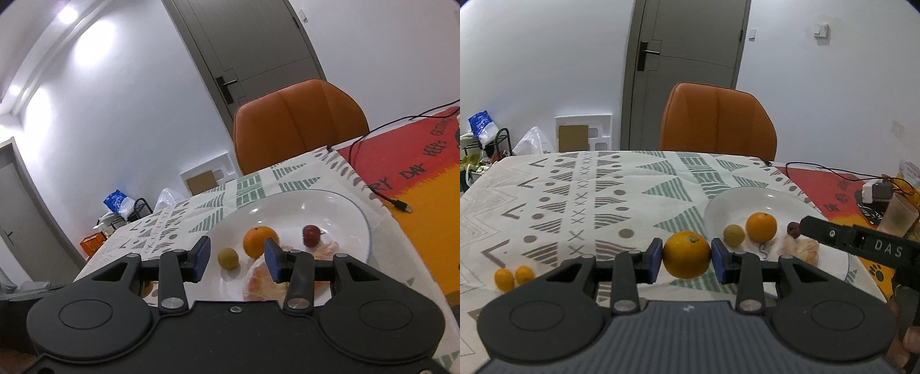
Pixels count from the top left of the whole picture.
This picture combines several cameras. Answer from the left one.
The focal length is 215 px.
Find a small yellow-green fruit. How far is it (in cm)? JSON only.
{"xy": [228, 258], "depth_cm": 24.5}
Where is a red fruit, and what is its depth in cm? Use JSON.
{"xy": [311, 235], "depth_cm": 21.9}
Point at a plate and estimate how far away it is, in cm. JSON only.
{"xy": [339, 207], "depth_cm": 22.0}
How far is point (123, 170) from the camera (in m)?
1.832
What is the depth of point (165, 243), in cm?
38.4
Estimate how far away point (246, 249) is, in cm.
24.4
